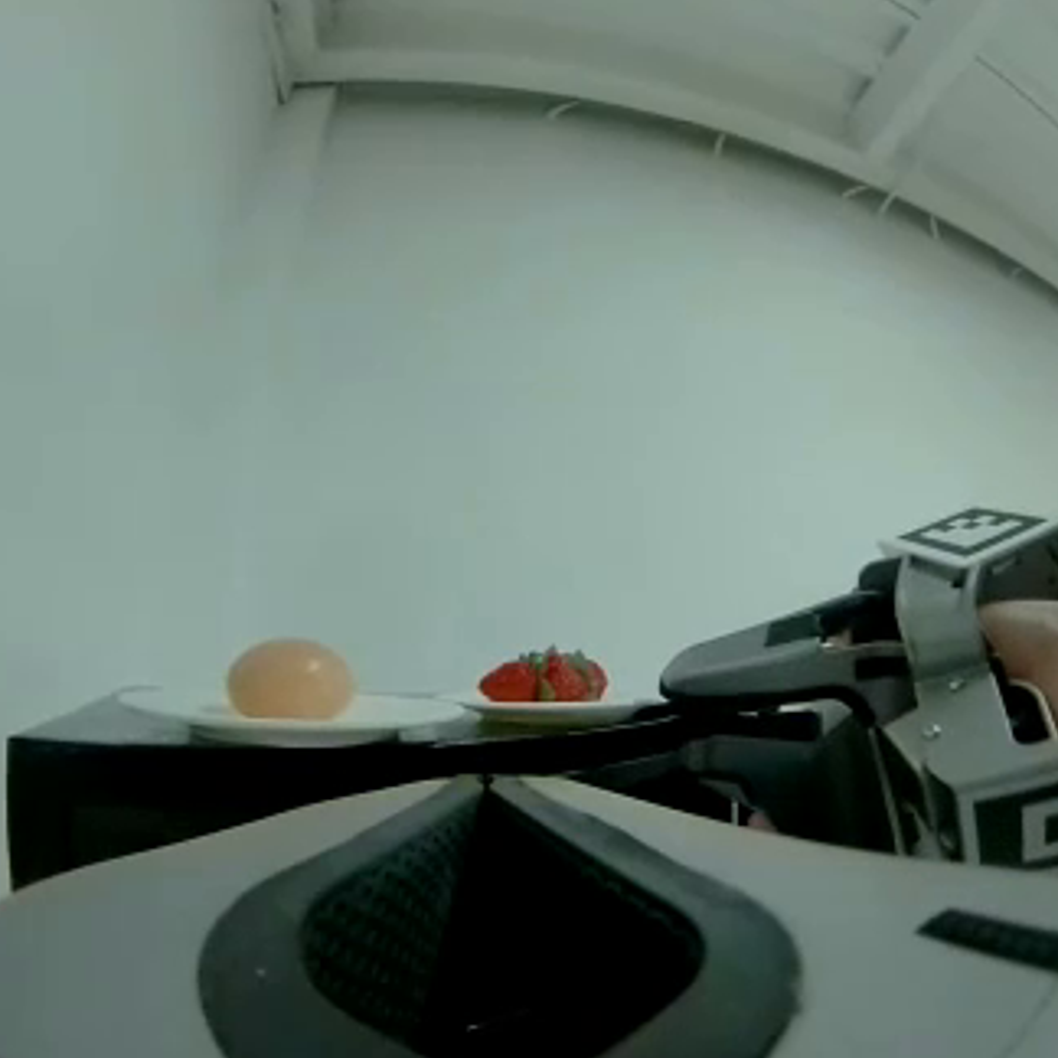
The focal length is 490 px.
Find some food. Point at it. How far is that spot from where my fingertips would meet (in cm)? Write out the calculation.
Where the fingertips would meet: pixel (512, 765), depth: about 11.0 cm
Food: pixel (292, 674), depth: about 19.7 cm
Ahead = object depth - fingertip depth = 19.7 - 11.0 = 8.7 cm
Right of the fingertips: about -8.6 cm
Down from the fingertips: about 0.4 cm
Total distance = sqrt(ahead^2 + right^2 + down^2) = sqrt(8.7^2 + (-8.6)^2 + 0.4^2) = 12.2 cm
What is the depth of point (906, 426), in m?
1.21
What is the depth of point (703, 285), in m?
1.21
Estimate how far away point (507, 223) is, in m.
1.18
